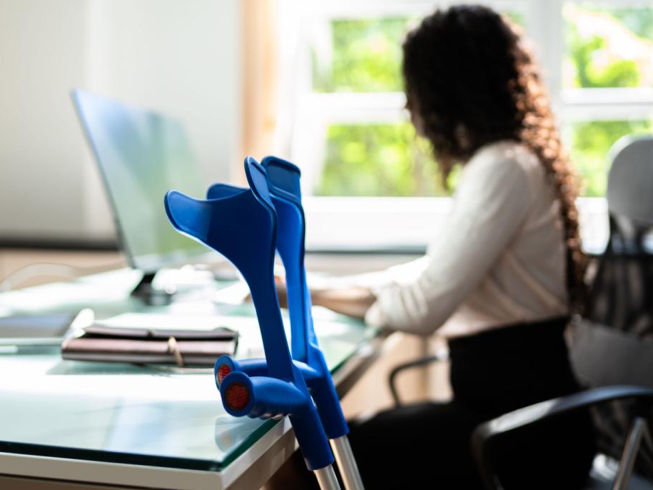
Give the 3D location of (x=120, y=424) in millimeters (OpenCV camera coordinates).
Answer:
(-193, 168, 760)

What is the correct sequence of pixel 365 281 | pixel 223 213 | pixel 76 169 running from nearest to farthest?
pixel 223 213 → pixel 365 281 → pixel 76 169

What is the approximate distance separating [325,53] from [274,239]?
7.86ft

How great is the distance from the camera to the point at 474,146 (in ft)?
5.09

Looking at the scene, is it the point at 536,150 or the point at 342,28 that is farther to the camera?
the point at 342,28

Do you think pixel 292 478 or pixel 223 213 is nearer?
pixel 223 213

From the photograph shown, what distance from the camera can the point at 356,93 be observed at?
2985 mm

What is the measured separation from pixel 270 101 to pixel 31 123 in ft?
2.97

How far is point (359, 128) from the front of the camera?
3011 mm

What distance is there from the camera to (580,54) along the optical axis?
2850 millimetres

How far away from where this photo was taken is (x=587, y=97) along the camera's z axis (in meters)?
2.82

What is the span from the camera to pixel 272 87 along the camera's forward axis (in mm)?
2703

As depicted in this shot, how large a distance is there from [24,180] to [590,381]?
7.21 feet

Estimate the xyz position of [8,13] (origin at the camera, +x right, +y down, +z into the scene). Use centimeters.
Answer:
(-114, -83, 291)

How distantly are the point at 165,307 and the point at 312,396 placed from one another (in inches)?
32.8

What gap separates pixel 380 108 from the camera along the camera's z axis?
2.93 meters

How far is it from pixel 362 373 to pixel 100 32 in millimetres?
1995

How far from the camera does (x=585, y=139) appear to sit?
285 cm

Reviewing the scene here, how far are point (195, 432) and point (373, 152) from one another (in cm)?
235

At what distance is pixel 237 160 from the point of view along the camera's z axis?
2.79 metres

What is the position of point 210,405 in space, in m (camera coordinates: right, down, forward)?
(-0.12, 0.17, 0.84)

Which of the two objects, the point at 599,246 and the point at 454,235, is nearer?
the point at 454,235

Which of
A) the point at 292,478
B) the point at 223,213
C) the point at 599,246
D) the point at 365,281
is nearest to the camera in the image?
the point at 223,213
